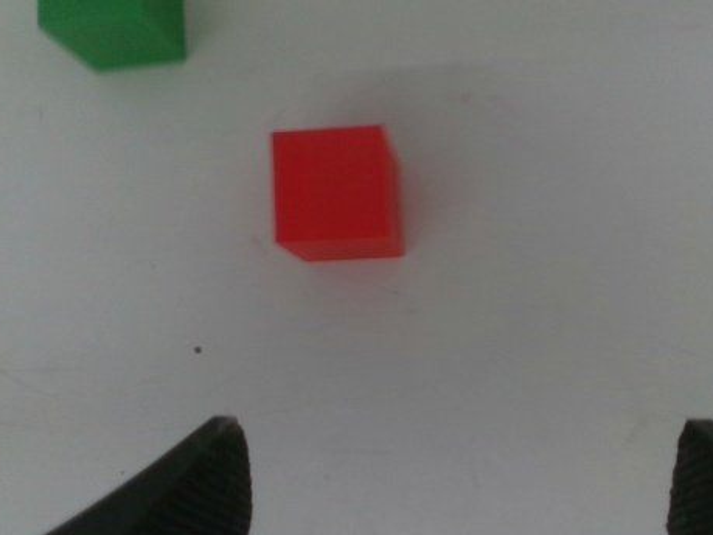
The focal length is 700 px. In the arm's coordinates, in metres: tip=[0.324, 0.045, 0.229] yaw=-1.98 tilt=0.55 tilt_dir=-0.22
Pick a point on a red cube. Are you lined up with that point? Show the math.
Red cube: at (336, 190)
Where the gripper would land: (489, 430)
Offset right in the picture ≈ -0.058 m
Offset up in the picture ≈ 0.097 m
Picture right, in the arm's axes = (cos(yaw), sin(yaw)) = (cos(-1.98), sin(-1.98)) = (-0.398, -0.917)
Picture up, in the arm's axes = (-sin(yaw), cos(yaw)) = (0.917, -0.398)
Move = offset right × picture right + offset up × picture up = -0.058 × (-0.398, -0.917) + 0.097 × (0.917, -0.398) = (0.112, 0.015) m
Target = tip + move = (0.324, 0.045) + (0.112, 0.015) = (0.436, 0.060) m
Distance to move = √(0.112² + 0.015²) = 0.113 m
Lined up (within 0.02 m)? 0.113 ≥ 0.02, so no
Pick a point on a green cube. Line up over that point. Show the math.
Green cube: at (117, 31)
Where the gripper would land: (489, 430)
Offset right in the picture ≈ -0.170 m
Offset up in the picture ≈ 0.183 m
Picture right, in the arm's axes = (cos(yaw), sin(yaw)) = (cos(-1.98), sin(-1.98)) = (-0.398, -0.917)
Picture up, in the arm's axes = (-sin(yaw), cos(yaw)) = (0.917, -0.398)
Move = offset right × picture right + offset up × picture up = -0.170 × (-0.398, -0.917) + 0.183 × (0.917, -0.398) = (0.235, 0.083) m
Target = tip + move = (0.324, 0.045) + (0.235, 0.083) = (0.559, 0.128) m
Distance to move = √(0.235² + 0.083²) = 0.249 m
Lined up before moving (within 0.02 m)? 0.249 ≥ 0.02, so no
